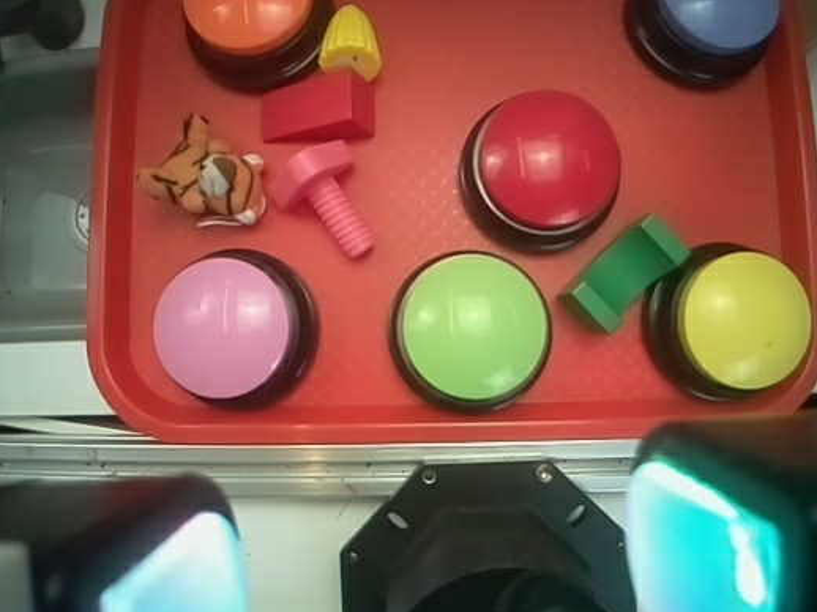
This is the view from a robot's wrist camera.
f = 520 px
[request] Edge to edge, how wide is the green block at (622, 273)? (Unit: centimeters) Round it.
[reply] I'd put it at 3 cm.
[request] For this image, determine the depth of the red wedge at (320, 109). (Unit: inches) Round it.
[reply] The red wedge at (320, 109) sits about 11 in away.
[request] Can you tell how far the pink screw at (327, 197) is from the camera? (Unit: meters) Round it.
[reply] It's roughly 0.27 m from the lens.
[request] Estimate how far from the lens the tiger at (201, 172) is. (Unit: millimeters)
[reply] About 259 mm.
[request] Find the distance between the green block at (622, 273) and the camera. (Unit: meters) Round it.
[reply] Close to 0.28 m.
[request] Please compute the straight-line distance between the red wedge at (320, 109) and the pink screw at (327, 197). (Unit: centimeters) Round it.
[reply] Approximately 5 cm.
